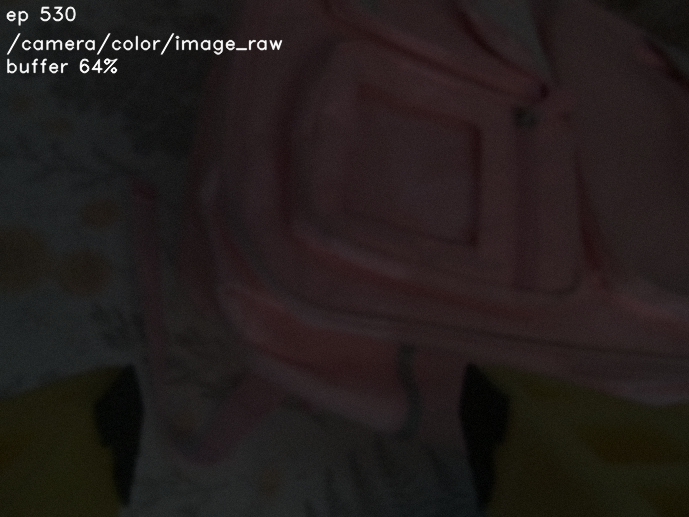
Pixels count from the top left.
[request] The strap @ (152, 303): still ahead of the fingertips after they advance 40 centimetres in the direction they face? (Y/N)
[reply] N
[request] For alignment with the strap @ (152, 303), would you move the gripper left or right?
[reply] Left
